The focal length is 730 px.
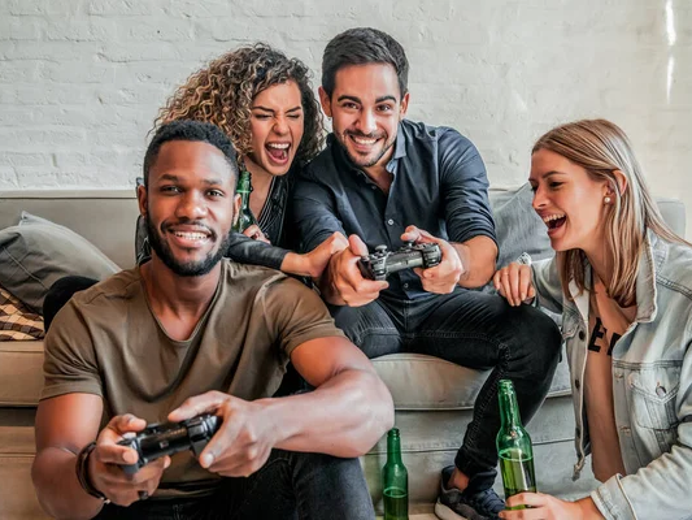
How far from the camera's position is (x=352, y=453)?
110 cm

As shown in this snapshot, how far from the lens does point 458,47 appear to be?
260cm

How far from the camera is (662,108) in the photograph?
2.70 metres

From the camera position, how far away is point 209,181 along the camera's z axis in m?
1.25

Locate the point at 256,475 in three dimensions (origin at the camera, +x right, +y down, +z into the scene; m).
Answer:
(-0.14, 0.34, 1.17)

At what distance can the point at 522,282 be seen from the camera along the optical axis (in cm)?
154

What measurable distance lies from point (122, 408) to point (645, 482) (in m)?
0.86

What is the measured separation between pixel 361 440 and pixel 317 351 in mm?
173

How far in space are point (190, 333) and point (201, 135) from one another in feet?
1.13

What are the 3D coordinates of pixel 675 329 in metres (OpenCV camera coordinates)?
(0.55, 0.12, 1.21)

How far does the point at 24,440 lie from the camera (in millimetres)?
1659

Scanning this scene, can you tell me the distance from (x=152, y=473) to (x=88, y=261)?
113 centimetres

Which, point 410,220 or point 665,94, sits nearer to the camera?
point 410,220

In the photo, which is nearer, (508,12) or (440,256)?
(440,256)

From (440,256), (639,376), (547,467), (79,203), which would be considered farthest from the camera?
(79,203)

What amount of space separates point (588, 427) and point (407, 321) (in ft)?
1.55

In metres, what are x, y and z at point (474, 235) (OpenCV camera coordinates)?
(0.29, -0.05, 1.65)

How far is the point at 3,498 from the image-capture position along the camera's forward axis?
1.61 meters

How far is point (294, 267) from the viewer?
150cm

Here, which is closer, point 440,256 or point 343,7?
point 440,256

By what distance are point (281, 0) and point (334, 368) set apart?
5.80 ft

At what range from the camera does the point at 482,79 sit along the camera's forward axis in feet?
8.60

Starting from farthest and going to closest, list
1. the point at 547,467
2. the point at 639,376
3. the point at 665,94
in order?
the point at 665,94, the point at 547,467, the point at 639,376
